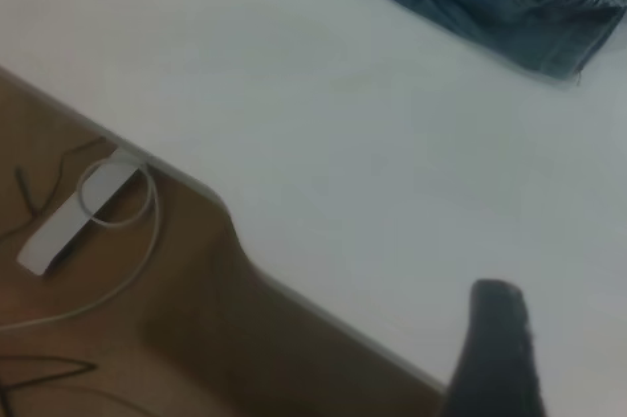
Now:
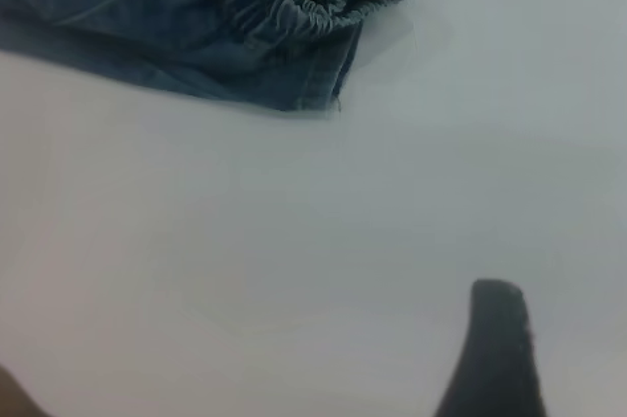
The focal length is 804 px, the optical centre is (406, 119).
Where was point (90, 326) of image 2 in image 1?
[299, 200]
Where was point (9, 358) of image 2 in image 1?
[228, 202]
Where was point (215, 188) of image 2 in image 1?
[438, 120]
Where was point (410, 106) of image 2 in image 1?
out of view
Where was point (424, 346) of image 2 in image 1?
[588, 332]
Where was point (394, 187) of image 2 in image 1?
[605, 175]
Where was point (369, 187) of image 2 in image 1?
[580, 167]
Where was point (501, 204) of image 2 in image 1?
out of view
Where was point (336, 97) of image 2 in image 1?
[579, 71]
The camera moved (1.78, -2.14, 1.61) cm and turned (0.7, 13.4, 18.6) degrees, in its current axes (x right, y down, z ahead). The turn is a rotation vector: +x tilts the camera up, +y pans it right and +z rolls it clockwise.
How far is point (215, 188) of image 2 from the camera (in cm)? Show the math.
In image 1: (438, 120)
Lens distortion: small
Corrected for the turn = (438, 120) rotated by (-0.7, -13.4, -18.6) degrees = (252, 150)
Disparity in y = 150 − 188 = -38 px
Pixels from centre = 150 − 119 = 31 px
Depth = (focal length × move down − pixels from centre × move ahead) / disparity = (804 × (-2.14) − 31 × 1.61) / (-38) = (-1720.56 − 49.91) / (-38) = -1770.47 / (-38) = 46.6 cm
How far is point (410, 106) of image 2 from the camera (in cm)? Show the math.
In image 1: out of view, so can't triangulate
Estimated depth ≈ 49.1 cm
